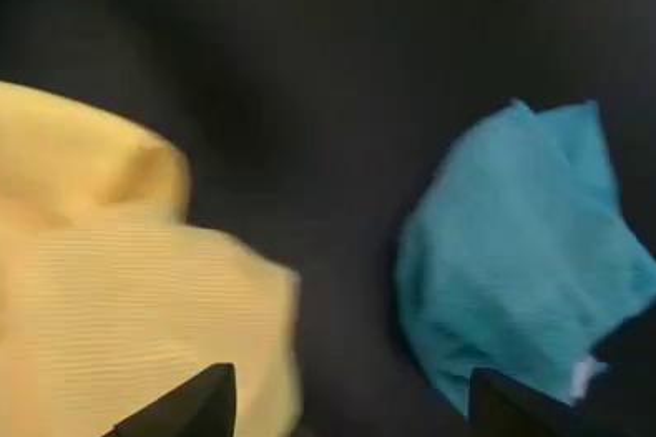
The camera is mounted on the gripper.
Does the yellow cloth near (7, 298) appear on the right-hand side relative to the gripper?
Nope

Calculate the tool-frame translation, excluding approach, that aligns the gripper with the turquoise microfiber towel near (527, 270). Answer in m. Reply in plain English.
To center the turquoise microfiber towel near (527, 270) on the tool axis, the gripper moves 0.105m right and 0.033m down.

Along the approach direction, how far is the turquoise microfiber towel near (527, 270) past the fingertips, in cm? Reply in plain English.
To be level with the turquoise microfiber towel near (527, 270), the gripper must still advance 17.3cm.

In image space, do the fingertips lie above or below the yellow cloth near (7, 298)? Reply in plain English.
In the picture, the fingertips are below the yellow cloth near (7, 298).

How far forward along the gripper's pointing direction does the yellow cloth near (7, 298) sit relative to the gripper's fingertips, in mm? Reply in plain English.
Along the tool axis, the yellow cloth near (7, 298) sits beyond the tool tip by 76mm.

